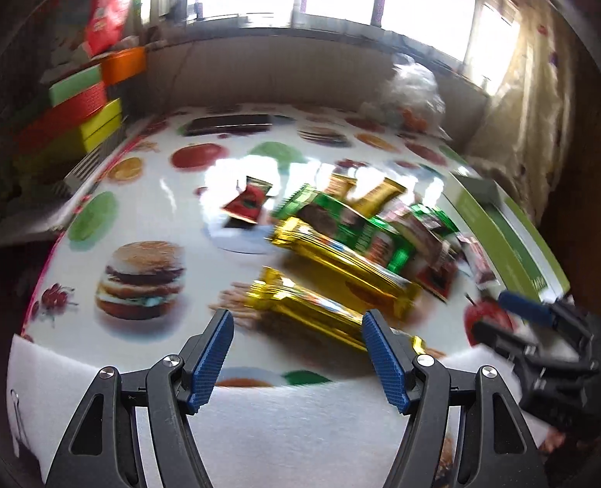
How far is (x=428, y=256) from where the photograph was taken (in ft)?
0.655

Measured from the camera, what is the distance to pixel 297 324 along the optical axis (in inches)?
6.51

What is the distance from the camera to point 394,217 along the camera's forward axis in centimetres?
21.1

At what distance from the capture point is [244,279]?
185 millimetres

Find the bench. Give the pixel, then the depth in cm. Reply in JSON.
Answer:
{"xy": [142, 202], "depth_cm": 23.5}

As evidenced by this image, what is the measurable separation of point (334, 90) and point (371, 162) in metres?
0.359

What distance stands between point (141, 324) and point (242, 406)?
99 mm

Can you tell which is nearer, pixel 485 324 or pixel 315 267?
pixel 485 324

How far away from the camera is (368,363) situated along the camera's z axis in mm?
148

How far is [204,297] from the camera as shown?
0.170 meters

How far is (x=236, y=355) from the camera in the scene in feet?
0.474

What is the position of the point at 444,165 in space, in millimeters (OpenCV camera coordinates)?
(296, -163, 404)

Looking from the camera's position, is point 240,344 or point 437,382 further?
point 240,344

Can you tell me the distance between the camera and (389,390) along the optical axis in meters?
0.074

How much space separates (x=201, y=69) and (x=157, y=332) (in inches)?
24.49

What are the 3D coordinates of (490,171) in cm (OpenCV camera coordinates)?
(60.9, -23.9, 55.2)

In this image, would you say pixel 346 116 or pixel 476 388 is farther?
pixel 346 116

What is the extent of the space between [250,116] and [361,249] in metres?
0.376
